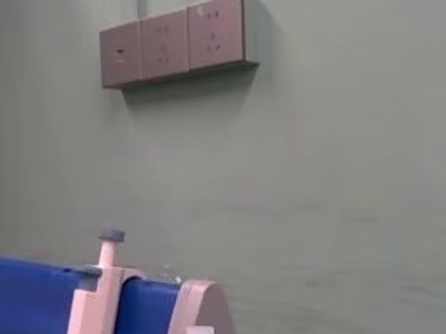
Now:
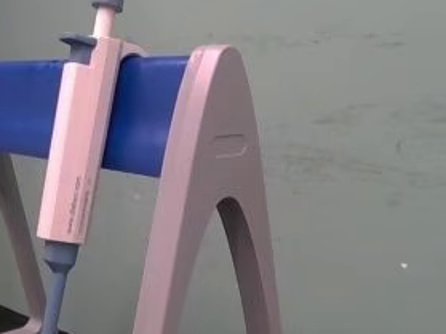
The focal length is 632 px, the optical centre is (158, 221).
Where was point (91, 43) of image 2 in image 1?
[98, 274]
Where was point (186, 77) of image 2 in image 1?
[177, 307]
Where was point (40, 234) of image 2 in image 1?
out of view
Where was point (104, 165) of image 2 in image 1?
out of view
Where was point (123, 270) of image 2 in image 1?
out of view
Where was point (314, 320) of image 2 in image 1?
out of view
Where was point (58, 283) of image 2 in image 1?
out of view
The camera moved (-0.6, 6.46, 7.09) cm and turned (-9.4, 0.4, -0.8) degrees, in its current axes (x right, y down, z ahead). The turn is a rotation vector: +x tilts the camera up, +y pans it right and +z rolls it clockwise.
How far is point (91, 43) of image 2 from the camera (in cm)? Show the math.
Match in image 1: (98, 274)
Lens distortion: small
Corrected for the turn = (98, 274) rotated by (9.4, -0.4, 0.8) degrees = (94, 169)
Disparity in y = 169 - 43 = 126 px
Pixels from centre = 169 - 221 = -52 px
Depth = (focal length * move down - pixels from centre * move ahead) / disparity = (632 * 6.46 - (-52) * 7.09) / 126 = (4082.72 - (-368.68)) / 126 = 4451.4 / 126 = 35.3 cm
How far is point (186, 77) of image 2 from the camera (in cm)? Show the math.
Match in image 1: (177, 307)
Lens distortion: small
Corrected for the turn = (177, 307) rotated by (9.4, -0.4, 0.8) degrees = (172, 203)
Disparity in y = 203 - 77 = 126 px
Pixels from centre = 203 - 221 = -18 px
Depth = (focal length * move down - pixels from centre * move ahead) / disparity = (632 * 6.46 - (-18) * 7.09) / 126 = (4082.72 - (-127.62)) / 126 = 4210.34 / 126 = 33.4 cm
